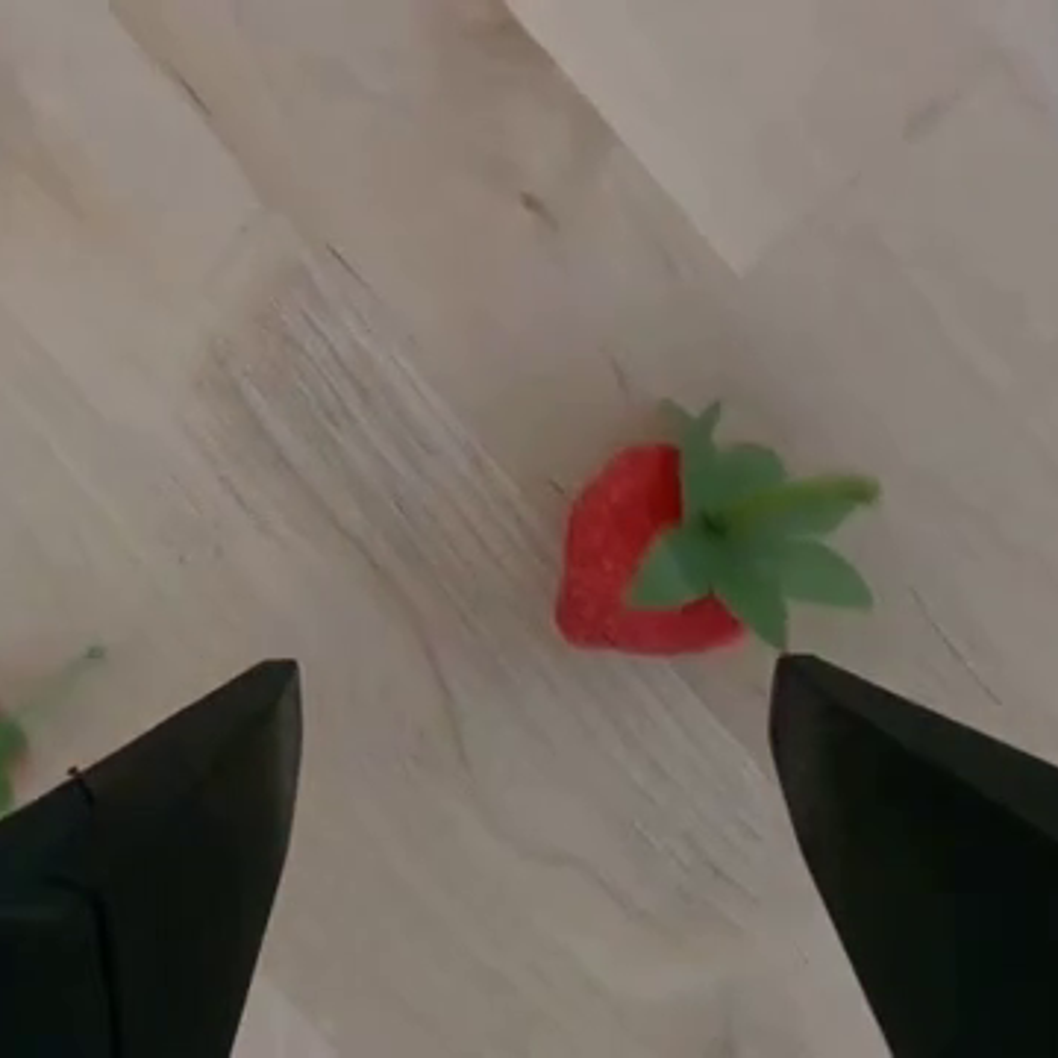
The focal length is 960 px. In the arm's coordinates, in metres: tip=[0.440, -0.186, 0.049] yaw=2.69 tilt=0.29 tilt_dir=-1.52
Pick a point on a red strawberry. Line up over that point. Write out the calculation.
Red strawberry: at (627, 556)
Spot straight below the gripper: (547, 614)
Offset right in the picture ≈ 0.011 m
Offset up in the picture ≈ 0.011 m
Picture right, in the arm's axes = (cos(yaw), sin(yaw)) = (cos(2.69), sin(2.69)) = (-0.900, 0.436)
Picture up, in the arm's axes = (-sin(yaw), cos(yaw)) = (-0.436, -0.900)
Move = offset right × picture right + offset up × picture up = 0.011 × (-0.900, 0.436) + 0.011 × (-0.436, -0.900) = (-0.015, -0.005) m
Target = tip + move = (0.440, -0.186) + (-0.015, -0.005) = (0.425, -0.191) m
Length of the move = √((-0.015)² + (-0.005)²) = 0.016 m
Already lined up (within 0.02 m)? 0.016 < 0.02, so yes
